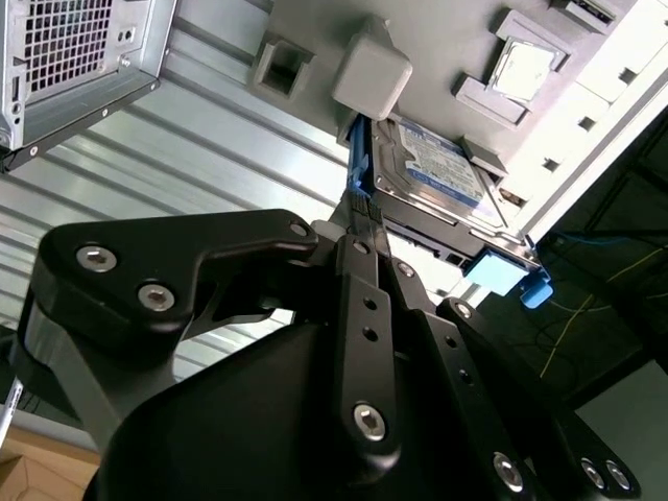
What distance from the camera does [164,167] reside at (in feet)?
1.205

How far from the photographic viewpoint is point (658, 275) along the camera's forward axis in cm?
134.8

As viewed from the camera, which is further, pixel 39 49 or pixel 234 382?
pixel 39 49

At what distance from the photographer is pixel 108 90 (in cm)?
26.3

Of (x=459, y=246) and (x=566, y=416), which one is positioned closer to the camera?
(x=566, y=416)

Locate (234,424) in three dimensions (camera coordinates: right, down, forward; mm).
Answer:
(-15, 27, 62)

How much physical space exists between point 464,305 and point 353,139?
0.178 metres

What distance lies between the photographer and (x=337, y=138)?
299mm

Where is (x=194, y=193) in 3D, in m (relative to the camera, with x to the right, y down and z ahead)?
(-0.127, -0.051, 0.380)

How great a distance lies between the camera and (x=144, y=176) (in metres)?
0.374

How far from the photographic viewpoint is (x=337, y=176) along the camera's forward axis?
0.363 m

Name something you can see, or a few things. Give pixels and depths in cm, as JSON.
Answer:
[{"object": "disk", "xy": [430, 166], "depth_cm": 25.1}, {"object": "pale block", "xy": [373, 71], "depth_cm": 17.6}, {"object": "grey fixture plate", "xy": [314, 25], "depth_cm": 29.3}]

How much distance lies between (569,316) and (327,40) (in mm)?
1498

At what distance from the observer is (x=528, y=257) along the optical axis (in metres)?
0.217

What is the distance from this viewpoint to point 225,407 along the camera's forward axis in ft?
0.210

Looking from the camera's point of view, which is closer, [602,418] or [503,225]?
[503,225]

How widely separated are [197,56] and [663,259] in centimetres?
154.7

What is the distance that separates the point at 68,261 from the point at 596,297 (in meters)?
1.657
